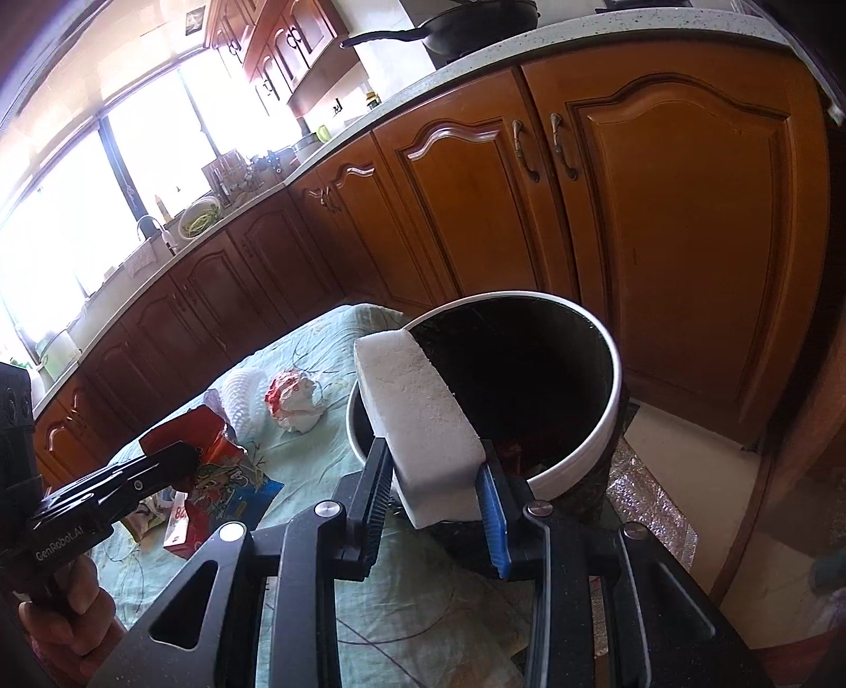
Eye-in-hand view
- checking depth order, the round white-rimmed bin at (608, 418) or the white foam block at (418, 403) nearer the camera?
- That would be the white foam block.
- Can I get the width of the white foam block at (418, 403) (mm)?
- The white foam block at (418, 403): about 29 mm.
- how big is the white foam block at (418, 403) lengthwise
(in mm)
- Looks like 89 mm.
